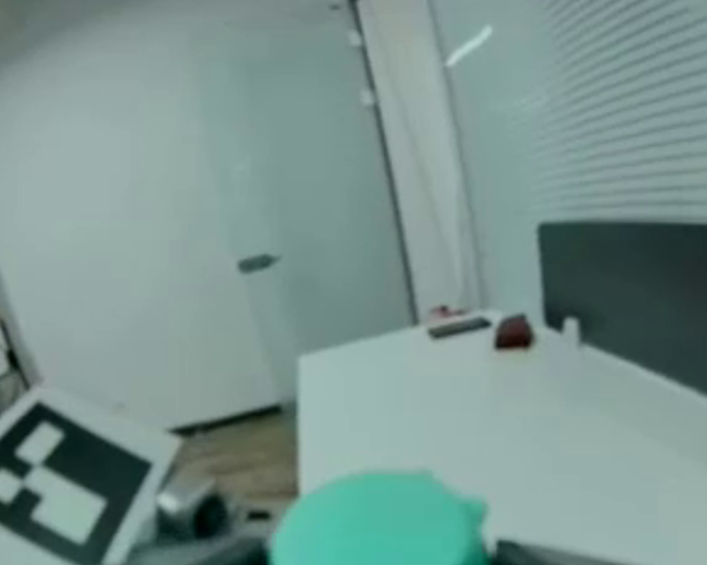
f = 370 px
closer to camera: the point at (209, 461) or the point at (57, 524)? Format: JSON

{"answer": "point at (57, 524)"}

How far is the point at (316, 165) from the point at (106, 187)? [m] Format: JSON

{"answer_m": 1.29}

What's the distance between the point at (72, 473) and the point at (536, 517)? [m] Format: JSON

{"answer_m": 0.39}

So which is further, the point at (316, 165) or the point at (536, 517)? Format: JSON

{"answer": "point at (316, 165)"}

